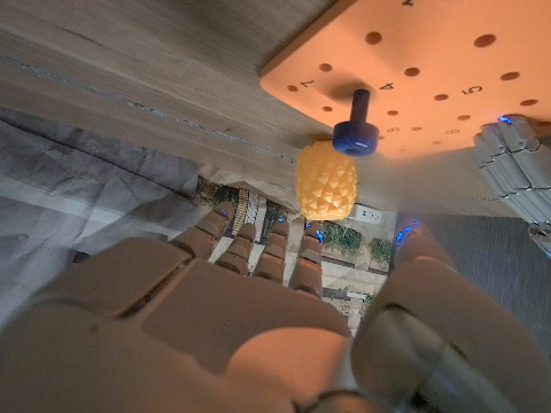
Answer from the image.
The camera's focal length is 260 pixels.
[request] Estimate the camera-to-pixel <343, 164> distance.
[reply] The depth is 32.6 cm.
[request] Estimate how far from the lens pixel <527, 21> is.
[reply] That's 12.3 cm.
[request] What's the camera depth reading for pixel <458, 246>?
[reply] 174.4 cm, roughly.
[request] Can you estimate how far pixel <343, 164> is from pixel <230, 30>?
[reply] 19.7 cm or so.
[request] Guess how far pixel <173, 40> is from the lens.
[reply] That's 20.4 cm.
